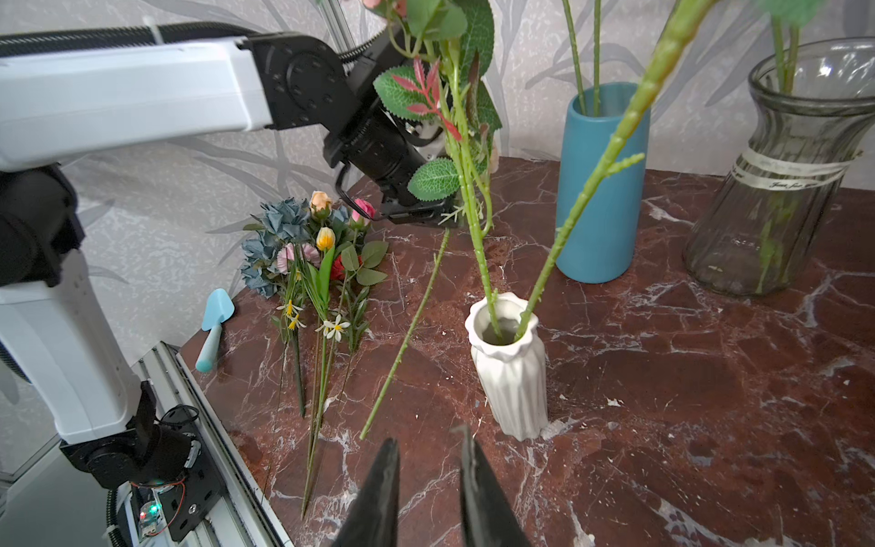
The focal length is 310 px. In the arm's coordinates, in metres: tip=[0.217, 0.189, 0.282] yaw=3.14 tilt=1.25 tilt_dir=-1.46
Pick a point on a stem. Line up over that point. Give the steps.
Stem: pixel (414, 322)
Spot straight below the gripper: (522, 546)
Error right in the image: about -0.110 m
Error up in the image: about 0.252 m
Image right, in the arm's axes = (cos(yaw), sin(yaw)) = (cos(3.14), sin(3.14)) = (-1.000, 0.002)
Image up, in the arm's axes = (-sin(yaw), cos(yaw)) = (-0.002, -1.000)
Move = error right * image right + error up * image up = -0.110 * (-1.000, 0.002) + 0.252 * (-0.002, -1.000) = (0.109, -0.252) m
New position = tip + move = (0.217, 0.189) + (0.109, -0.252) = (0.326, -0.063) m
Distance to move = sqrt(0.109^2 + (-0.252)^2) = 0.275 m
Lined up before moving (within 0.02 m)? 0.275 >= 0.02, so no
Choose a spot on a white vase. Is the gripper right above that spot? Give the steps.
White vase: pixel (512, 367)
Spot straight below the gripper: (522, 546)
Error right in the image: about 0.026 m, ignoring height (the point only appears left of the landing spot because of the viewpoint)
Error up in the image: about 0.081 m
Image right, in the arm's axes = (cos(yaw), sin(yaw)) = (cos(3.14), sin(3.14)) = (-1.000, 0.002)
Image up, in the arm's axes = (-sin(yaw), cos(yaw)) = (-0.002, -1.000)
Move = error right * image right + error up * image up = 0.026 * (-1.000, 0.002) + 0.081 * (-0.002, -1.000) = (-0.026, -0.081) m
New position = tip + move = (0.217, 0.189) + (-0.026, -0.081) = (0.191, 0.108) m
Distance to move = sqrt((-0.026)^2 + (-0.081)^2) = 0.085 m
Lined up (within 0.02 m)? 0.085 >= 0.02, so no
